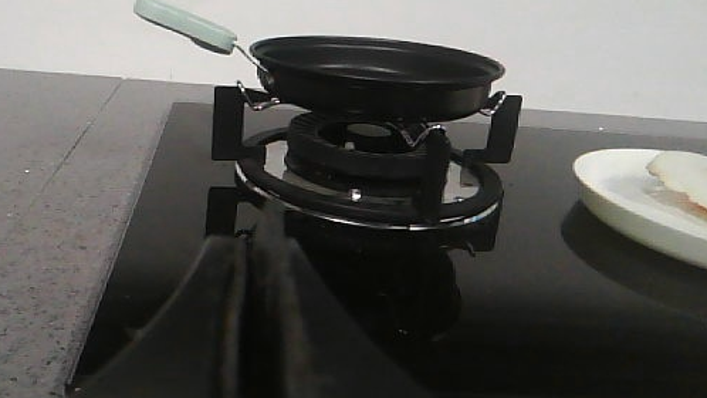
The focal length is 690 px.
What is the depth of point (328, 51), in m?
0.52
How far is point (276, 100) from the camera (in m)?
0.44
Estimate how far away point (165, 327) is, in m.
0.09
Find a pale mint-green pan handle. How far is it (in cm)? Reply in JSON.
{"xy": [207, 34], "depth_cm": 40.6}
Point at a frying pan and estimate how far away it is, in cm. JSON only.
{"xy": [385, 80], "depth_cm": 38.0}
